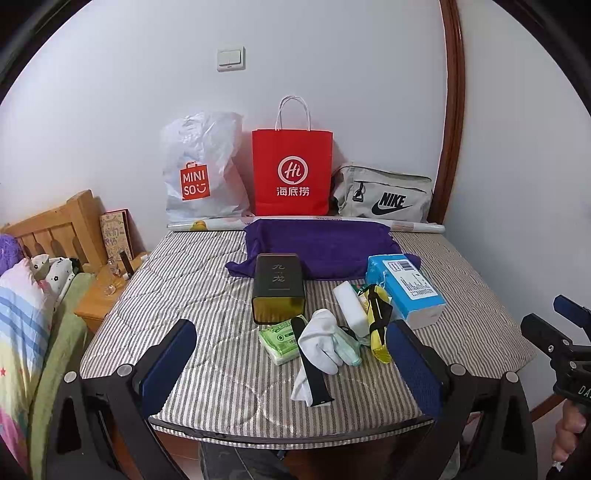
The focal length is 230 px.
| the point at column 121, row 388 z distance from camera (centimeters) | 5.1 |
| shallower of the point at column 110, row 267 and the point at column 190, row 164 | point at column 190, row 164 |
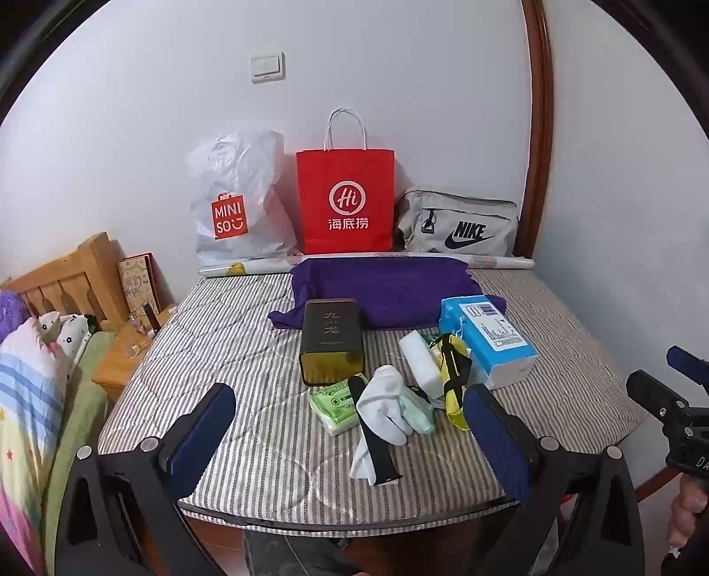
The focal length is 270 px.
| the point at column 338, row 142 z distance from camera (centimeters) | 61.8 |
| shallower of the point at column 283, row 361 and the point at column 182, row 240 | point at column 283, row 361 |
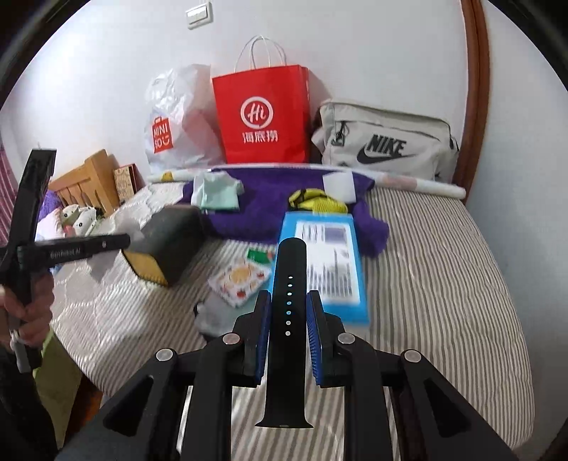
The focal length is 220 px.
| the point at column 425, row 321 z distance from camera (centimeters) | 20.5 |
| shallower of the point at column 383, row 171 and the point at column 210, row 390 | point at column 210, row 390 |
